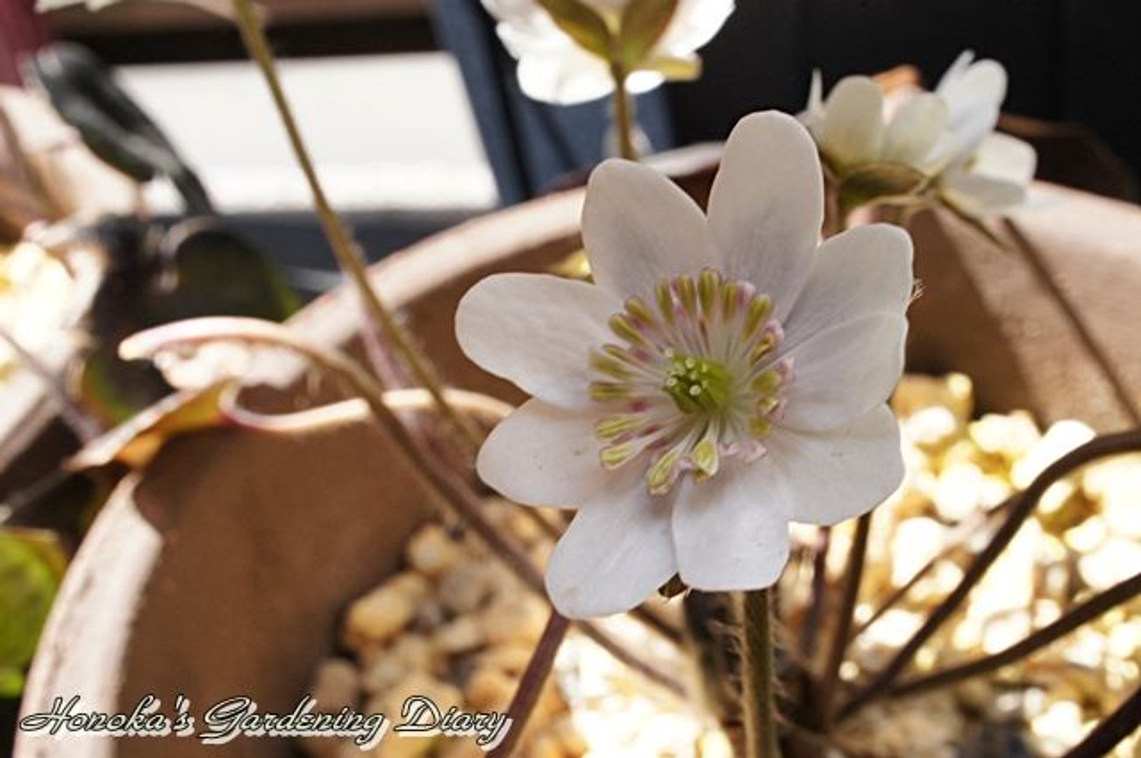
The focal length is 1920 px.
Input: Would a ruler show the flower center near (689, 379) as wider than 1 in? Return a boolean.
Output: False
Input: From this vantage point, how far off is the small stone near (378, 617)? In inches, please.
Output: 6.2 in.
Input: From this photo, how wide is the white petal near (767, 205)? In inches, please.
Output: 0.2 in.
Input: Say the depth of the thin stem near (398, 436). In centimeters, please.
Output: 13.7 cm.
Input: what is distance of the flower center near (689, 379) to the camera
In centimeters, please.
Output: 10.2 cm.
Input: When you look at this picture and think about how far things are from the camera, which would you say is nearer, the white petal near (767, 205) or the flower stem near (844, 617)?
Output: The white petal.
